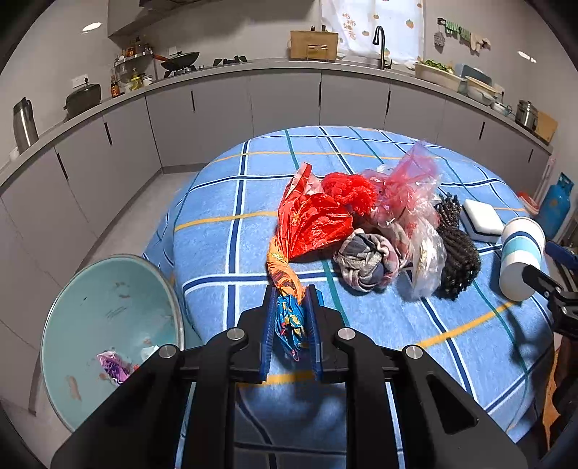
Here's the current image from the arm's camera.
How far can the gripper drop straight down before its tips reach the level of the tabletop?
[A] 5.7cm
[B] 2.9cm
[B] 2.9cm

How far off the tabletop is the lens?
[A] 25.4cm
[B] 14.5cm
[B] 14.5cm

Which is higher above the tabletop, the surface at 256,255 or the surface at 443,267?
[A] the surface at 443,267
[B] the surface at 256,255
[A] the surface at 443,267

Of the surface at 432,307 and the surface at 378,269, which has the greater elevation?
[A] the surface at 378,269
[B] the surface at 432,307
[A] the surface at 378,269

